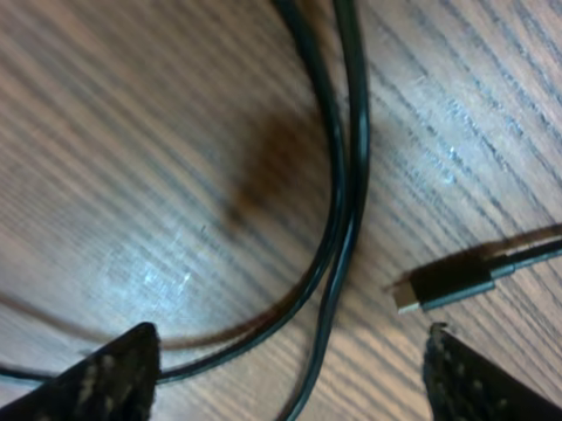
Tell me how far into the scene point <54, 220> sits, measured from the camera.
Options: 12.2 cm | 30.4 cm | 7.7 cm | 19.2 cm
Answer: 12.2 cm
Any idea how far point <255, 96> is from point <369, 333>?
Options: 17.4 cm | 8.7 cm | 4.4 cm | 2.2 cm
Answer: 8.7 cm
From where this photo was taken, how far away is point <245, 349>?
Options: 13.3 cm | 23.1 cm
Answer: 13.3 cm
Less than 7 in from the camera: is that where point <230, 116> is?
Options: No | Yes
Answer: Yes
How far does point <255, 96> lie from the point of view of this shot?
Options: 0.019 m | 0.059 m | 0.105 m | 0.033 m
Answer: 0.105 m
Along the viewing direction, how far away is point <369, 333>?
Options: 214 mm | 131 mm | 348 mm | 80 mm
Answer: 131 mm
